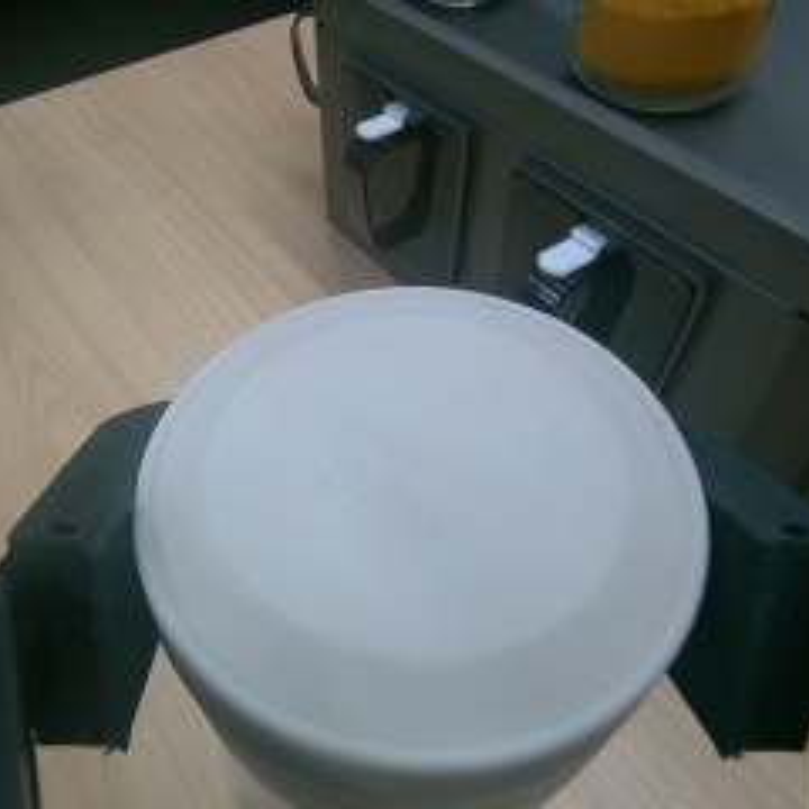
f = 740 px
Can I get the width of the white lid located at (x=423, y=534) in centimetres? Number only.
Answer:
5.7
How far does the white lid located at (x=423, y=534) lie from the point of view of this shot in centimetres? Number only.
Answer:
7.4
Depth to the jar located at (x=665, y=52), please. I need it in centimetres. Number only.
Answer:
31.2
